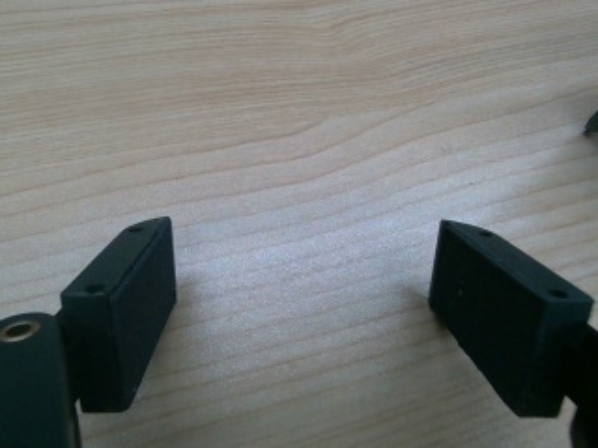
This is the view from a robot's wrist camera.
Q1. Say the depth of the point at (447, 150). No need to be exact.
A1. 13 cm

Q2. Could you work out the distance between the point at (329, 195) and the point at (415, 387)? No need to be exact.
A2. 6 cm

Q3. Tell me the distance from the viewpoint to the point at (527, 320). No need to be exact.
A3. 6 cm

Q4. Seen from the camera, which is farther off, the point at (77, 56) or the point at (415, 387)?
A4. The point at (77, 56)

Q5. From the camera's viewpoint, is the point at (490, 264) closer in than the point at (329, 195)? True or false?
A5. True

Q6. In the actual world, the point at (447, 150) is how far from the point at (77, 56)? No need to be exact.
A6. 14 cm

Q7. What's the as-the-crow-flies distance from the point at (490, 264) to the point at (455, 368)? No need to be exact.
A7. 4 cm

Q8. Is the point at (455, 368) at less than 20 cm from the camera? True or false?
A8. True

